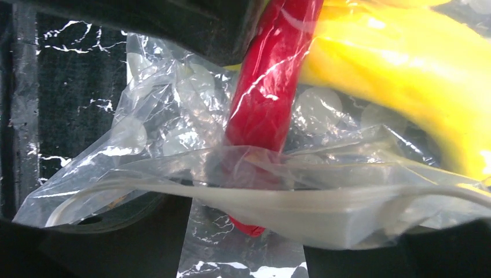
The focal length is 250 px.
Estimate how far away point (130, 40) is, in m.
0.17
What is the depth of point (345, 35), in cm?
9.5
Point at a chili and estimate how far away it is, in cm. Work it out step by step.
Pixel: (266, 92)
Endpoints: (243, 63), (297, 78)
Size in pixels = √((297 − 243)² + (78 − 63)²) = 56 px
Real size ≈ 2.2 cm
Distance from the camera = focal length × real size ÷ size in pixels = 250 × 2.2 ÷ 56 = 9.8 cm
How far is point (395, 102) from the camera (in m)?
0.10
